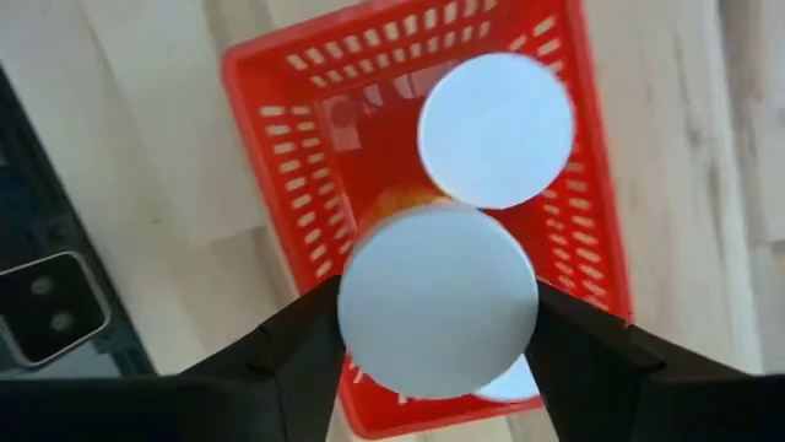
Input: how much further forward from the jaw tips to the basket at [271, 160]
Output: Close to 3.7 cm.
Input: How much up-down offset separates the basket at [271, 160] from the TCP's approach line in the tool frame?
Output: 2.8 cm up in the tool frame.
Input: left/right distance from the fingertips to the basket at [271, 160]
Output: It comes to 5.3 cm to the left.
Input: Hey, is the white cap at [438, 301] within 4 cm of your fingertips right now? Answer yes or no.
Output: yes
